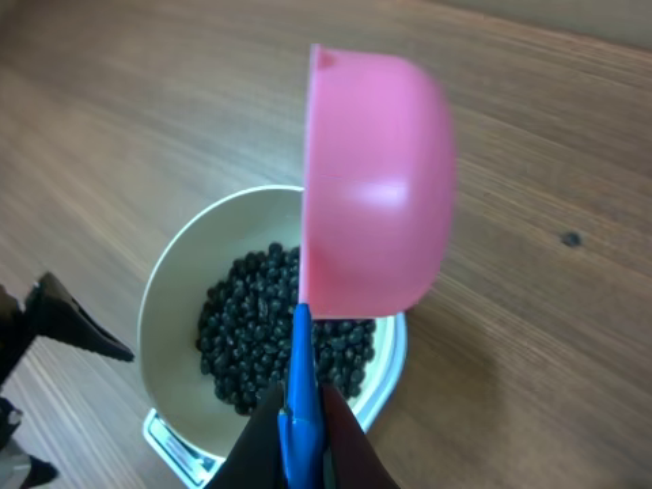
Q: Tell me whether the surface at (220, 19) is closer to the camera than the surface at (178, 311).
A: no
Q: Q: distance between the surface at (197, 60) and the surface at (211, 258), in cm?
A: 30.1 cm
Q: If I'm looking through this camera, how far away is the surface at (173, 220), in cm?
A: 43.7 cm
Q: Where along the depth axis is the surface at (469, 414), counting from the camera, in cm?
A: 30.0 cm
